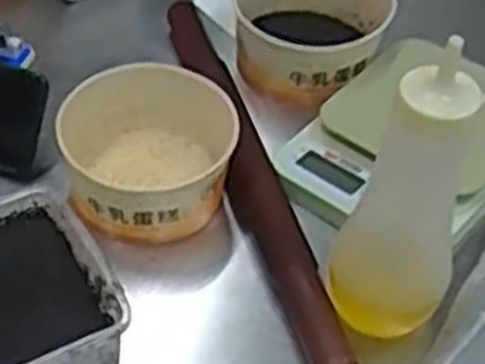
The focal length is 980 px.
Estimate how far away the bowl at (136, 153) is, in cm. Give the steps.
Edges: (54, 129), (240, 129)
True size ≈ 13.9 cm
Size in pixels = 240 - 54 = 186 px
Distance from the camera = focal length × true size / size in pixels = 980 × 13.9 / 186 = 73.2 cm
